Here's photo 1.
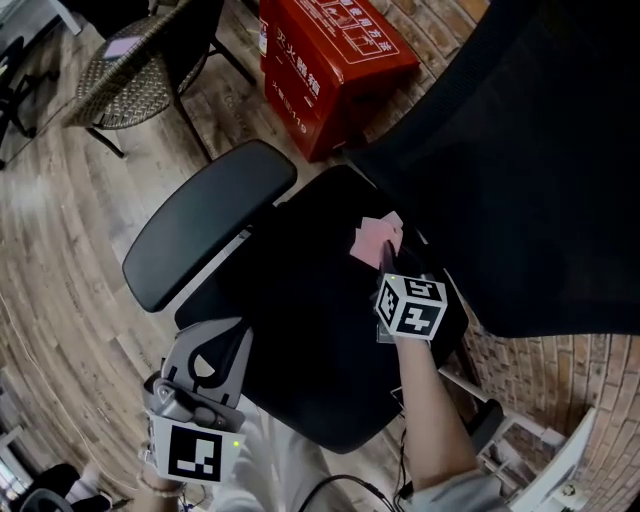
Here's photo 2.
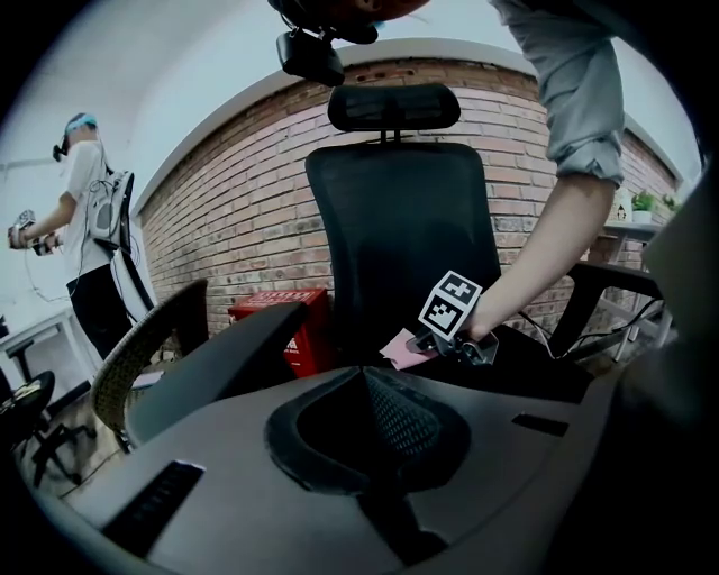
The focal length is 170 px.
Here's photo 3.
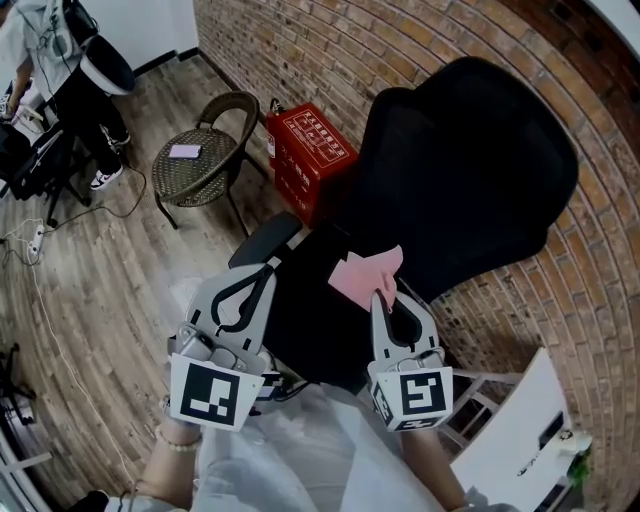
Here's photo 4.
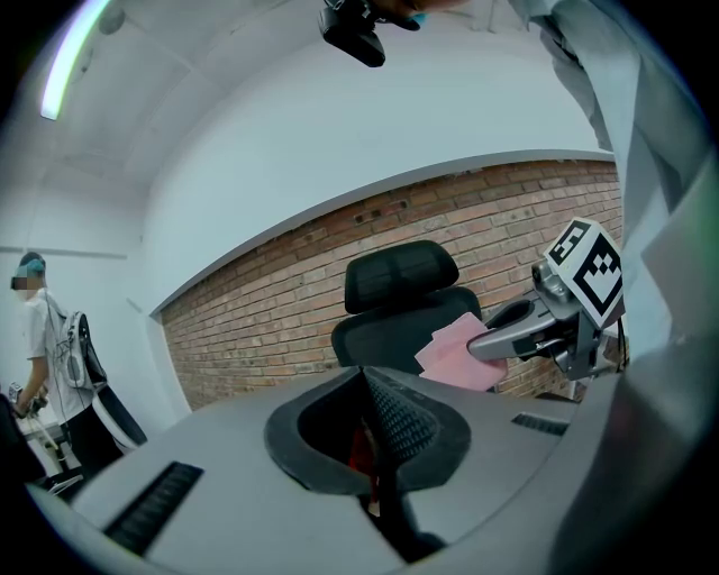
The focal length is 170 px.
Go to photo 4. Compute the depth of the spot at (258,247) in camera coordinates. The spot at (258,247) is at a depth of 824 millimeters.
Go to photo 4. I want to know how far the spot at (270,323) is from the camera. The distance from the camera to the spot at (270,323) comes out to 804 millimeters.
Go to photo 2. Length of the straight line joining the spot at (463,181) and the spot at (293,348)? From the spot at (463,181) to the spot at (293,348) it is 743 millimeters.
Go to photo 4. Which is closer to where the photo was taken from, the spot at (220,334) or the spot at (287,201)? Comparing how far the spot at (220,334) and the spot at (287,201) are from the camera, the nearer is the spot at (287,201).
